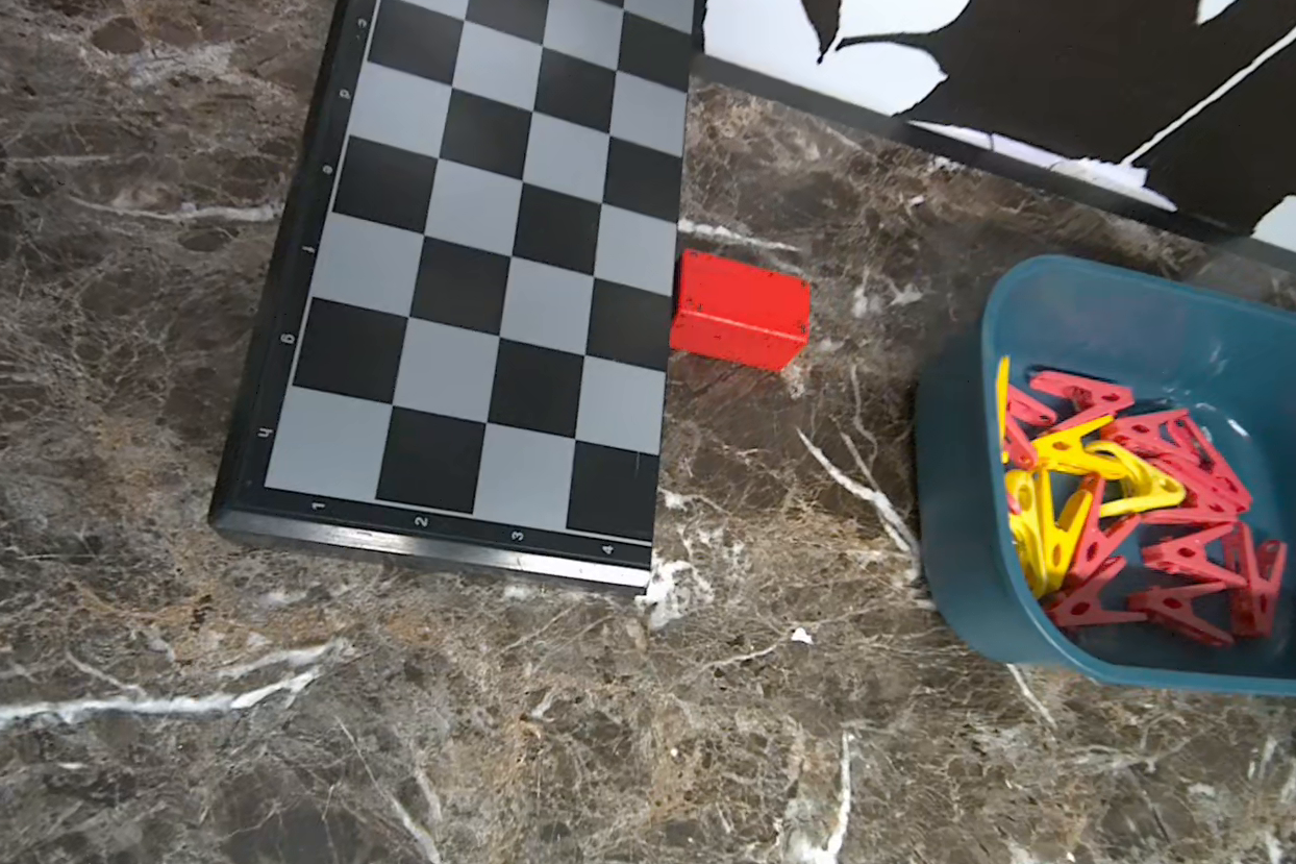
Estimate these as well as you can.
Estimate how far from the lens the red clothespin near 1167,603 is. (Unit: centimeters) Approximately 34.5 cm.
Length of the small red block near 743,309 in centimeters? Approximately 5.7 cm.
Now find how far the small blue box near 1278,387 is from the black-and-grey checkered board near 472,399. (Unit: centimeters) Approximately 41.1 cm.
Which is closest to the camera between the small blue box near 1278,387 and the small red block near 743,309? The small red block.
